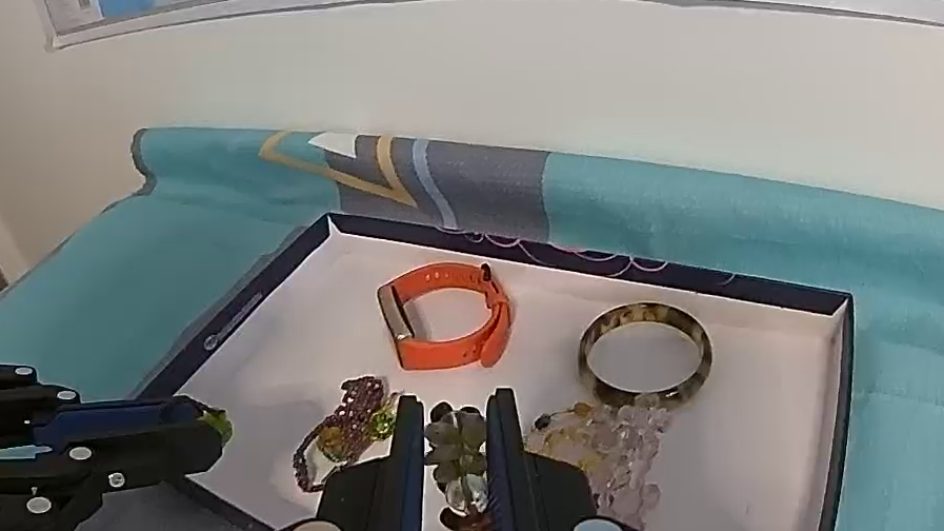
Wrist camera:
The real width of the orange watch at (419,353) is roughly 6.0 cm.
